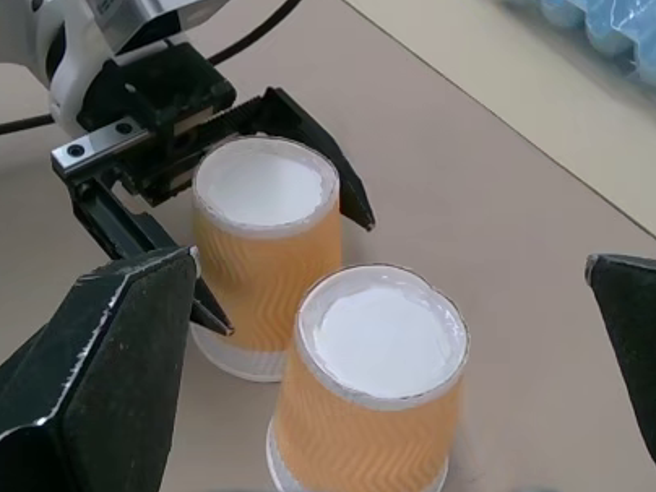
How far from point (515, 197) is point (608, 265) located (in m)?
0.286

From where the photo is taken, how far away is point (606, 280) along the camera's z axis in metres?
0.095

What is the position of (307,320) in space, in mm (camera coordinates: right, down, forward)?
(-6, 23, 199)

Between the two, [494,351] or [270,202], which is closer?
[270,202]

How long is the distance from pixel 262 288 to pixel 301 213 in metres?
0.033

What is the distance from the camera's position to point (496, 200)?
36.6 centimetres

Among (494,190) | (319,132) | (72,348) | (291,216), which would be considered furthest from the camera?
(494,190)

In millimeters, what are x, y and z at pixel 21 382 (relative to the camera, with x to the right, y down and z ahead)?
(-29, 13, 62)

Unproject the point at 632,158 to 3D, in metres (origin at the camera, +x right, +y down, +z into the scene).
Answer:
(0.196, -0.056, 0.403)

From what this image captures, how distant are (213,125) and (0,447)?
0.231 metres

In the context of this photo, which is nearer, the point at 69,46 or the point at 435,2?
the point at 69,46

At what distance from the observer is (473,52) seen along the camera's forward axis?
1.565 feet

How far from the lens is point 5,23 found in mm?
272

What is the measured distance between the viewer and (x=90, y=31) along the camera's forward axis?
0.235 meters

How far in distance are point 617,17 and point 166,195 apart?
355 millimetres

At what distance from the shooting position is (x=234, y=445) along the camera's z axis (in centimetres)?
25.1

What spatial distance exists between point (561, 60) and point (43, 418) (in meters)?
0.493

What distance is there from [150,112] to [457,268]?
16.7cm

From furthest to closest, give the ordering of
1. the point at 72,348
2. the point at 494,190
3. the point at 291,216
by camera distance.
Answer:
the point at 494,190, the point at 291,216, the point at 72,348

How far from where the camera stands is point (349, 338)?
196mm

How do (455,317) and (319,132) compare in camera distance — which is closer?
(455,317)

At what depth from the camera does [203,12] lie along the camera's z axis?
225mm

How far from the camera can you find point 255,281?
0.788ft
